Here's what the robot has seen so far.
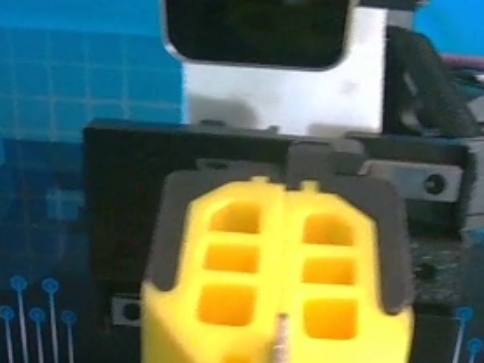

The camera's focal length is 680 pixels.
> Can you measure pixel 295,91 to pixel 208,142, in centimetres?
2.7
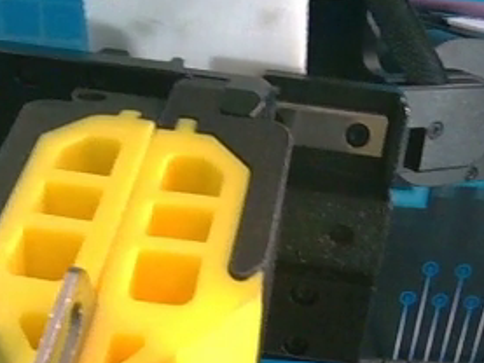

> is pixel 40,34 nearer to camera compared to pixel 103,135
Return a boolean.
False
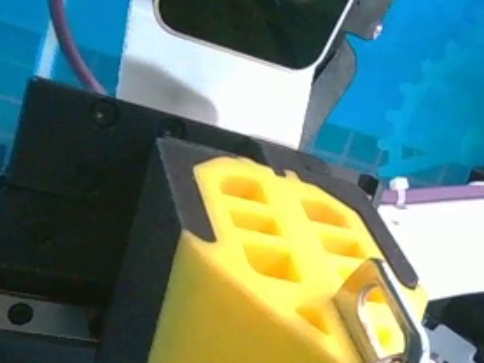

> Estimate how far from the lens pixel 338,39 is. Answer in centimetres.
16.9
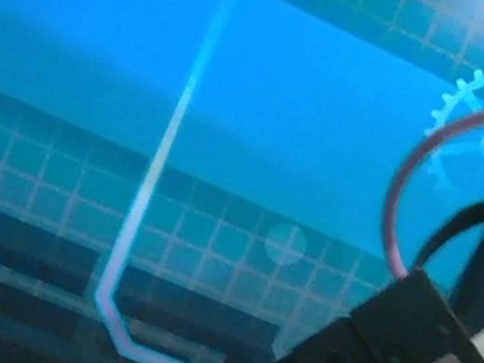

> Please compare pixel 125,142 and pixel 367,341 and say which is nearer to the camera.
pixel 367,341
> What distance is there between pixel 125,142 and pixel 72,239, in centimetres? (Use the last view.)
11.3
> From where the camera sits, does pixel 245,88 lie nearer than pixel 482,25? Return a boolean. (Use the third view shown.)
True
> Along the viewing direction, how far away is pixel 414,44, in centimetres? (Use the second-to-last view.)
68.6
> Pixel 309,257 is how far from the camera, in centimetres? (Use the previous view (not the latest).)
12.1
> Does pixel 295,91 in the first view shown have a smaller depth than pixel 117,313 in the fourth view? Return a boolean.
True
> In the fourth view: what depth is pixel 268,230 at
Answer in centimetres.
69.9
